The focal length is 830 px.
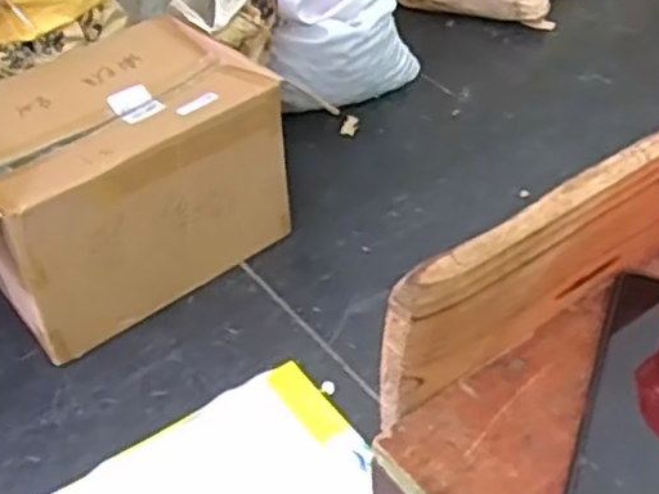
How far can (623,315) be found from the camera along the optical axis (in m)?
0.56

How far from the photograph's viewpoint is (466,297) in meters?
0.39

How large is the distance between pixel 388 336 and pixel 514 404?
84 mm

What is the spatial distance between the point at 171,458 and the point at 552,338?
38.54 inches

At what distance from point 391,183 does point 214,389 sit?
26.35 inches

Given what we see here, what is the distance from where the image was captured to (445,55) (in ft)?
7.43

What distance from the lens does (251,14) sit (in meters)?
1.71

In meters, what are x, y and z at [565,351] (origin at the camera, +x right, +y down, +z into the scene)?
(0.124, 0.055, 0.461)

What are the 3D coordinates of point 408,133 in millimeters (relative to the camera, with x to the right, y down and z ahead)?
(185, -276, 2013)

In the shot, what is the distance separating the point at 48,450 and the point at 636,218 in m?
1.17

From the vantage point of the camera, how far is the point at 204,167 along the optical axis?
4.709 ft

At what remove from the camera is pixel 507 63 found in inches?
88.99

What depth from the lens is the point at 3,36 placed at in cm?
152.4

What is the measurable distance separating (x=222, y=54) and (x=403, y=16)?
882 mm

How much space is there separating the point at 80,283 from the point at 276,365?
0.38 meters

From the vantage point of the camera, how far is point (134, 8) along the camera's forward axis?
201.2 cm

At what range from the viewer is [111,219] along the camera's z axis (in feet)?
4.45

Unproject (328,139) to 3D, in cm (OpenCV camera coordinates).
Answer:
(-0.6, -26.0, 199.1)

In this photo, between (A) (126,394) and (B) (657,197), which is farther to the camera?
(A) (126,394)
